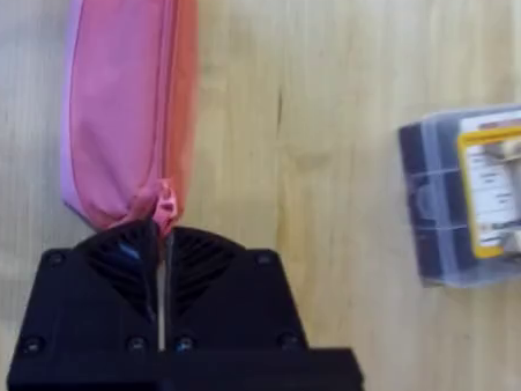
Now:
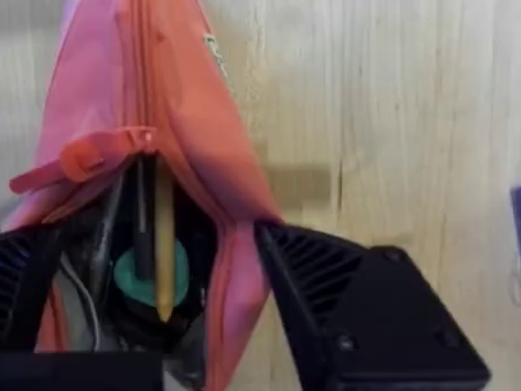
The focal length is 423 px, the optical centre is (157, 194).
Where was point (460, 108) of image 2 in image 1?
[364, 63]
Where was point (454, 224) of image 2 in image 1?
[360, 150]
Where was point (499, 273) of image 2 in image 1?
[391, 194]
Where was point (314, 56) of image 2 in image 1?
[265, 5]
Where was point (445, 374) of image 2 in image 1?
on the gripper
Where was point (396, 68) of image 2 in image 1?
[321, 26]
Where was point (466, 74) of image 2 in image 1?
[367, 40]
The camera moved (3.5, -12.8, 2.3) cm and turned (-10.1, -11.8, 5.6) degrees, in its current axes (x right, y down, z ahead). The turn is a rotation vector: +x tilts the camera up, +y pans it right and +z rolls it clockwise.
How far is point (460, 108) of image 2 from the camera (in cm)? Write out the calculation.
Match in image 1: (364, 63)
Lens distortion: small
Corrected for the turn = (364, 63) rotated by (10.1, 11.8, -5.6) degrees = (489, -81)
Parallax in y = -81 - 108 = -189 px
Pixels from centre = -81 - 194 = -275 px
Depth = (focal length · move down - pixels from centre · move ahead) / parallax = (423 · (-12.8) - (-275) · 2.3) / (-189) = (-5414.4 - (-632.5)) / (-189) = -4781.9 / (-189) = 25.3 cm
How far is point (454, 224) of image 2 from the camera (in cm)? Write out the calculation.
Match in image 1: (360, 150)
Lens distortion: small
Corrected for the turn = (360, 150) rotated by (10.1, 11.8, -5.6) degrees = (483, 32)
Parallax in y = 32 - 224 = -192 px
Pixels from centre = 32 - 194 = -162 px
Depth = (focal length · move down - pixels from centre · move ahead) / parallax = (423 · (-12.8) - (-162) · 2.3) / (-192) = (-5414.4 - (-372.6)) / (-192) = -5041.8 / (-192) = 26.3 cm
